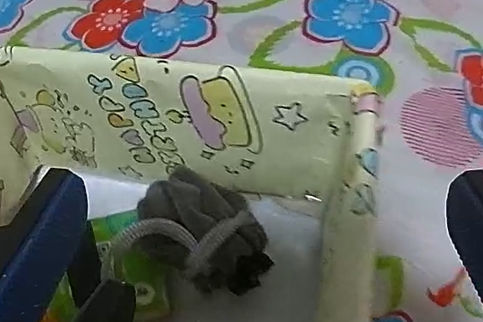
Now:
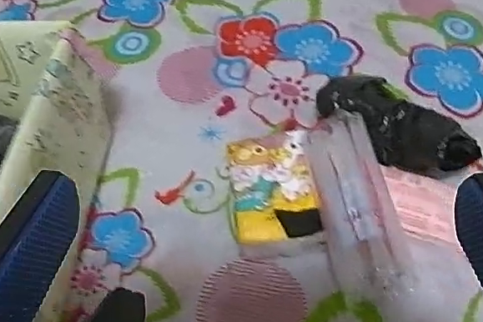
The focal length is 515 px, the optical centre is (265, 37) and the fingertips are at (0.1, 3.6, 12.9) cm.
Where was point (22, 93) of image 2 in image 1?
[262, 162]
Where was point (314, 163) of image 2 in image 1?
out of view
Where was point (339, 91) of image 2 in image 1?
out of view
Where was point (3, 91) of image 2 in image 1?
[233, 157]
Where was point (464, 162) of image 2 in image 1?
out of view
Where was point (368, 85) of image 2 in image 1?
out of view
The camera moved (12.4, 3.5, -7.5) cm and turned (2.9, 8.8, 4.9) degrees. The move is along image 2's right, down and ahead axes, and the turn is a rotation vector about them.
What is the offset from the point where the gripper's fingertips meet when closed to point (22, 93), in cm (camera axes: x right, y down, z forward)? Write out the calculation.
Same point in image 1: (262, 162)
Lens distortion: too large to triangulate
Depth ≈ 30.4 cm
Right of the camera ≈ -15.7 cm
Down from the camera ≈ 3.6 cm
Offset = (right, down, depth) − fingertips = (-15.7, 3.6, 30.4) − (0.1, 3.6, 12.9) = (-15.8, 0.0, 17.5) cm
If I closed now, would that point be between the fingertips? no
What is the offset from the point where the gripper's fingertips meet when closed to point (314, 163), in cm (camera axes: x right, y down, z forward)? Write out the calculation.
Same point in image 1: out of view, so can't triangulate
Depth ≈ 27.4 cm
Right of the camera ≈ 2.7 cm
Down from the camera ≈ 6.9 cm
Offset = (right, down, depth) − fingertips = (2.7, 6.9, 27.4) − (0.1, 3.6, 12.9) = (2.6, 3.3, 14.5) cm
If I closed now, would that point be between the fingertips? no
